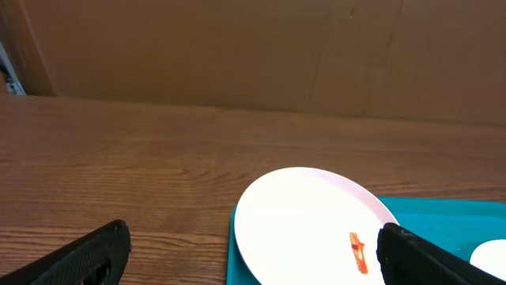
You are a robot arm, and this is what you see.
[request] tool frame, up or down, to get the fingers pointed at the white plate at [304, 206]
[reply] down
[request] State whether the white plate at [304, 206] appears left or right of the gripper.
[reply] right
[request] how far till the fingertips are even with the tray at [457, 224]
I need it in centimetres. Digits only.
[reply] 18.6
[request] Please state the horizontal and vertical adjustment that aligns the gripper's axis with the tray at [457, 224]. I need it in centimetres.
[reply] right: 26.9 / down: 17.3
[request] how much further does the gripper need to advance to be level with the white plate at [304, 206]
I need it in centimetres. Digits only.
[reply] 18.6
